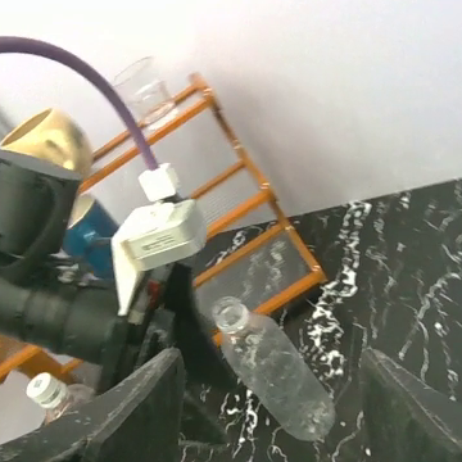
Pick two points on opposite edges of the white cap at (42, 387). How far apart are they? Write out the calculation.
Physical size ≈ 3.6 cm
Endpoints: (32, 380), (59, 400)
Size in the image = sqrt((59 - 32)^2 + (400 - 380)^2) = 34 px
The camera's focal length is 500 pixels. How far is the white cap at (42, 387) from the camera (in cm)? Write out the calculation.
Depth = focal length * physical size / size in the image = 500 * 3.6 / 34 = 52.9 cm
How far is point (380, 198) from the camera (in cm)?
82.6
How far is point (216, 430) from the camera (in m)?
0.356
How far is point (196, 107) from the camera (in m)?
0.631
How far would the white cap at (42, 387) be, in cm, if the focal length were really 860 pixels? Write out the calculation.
Depth = focal length * physical size / size in the image = 860 * 3.6 / 34 = 91.1 cm
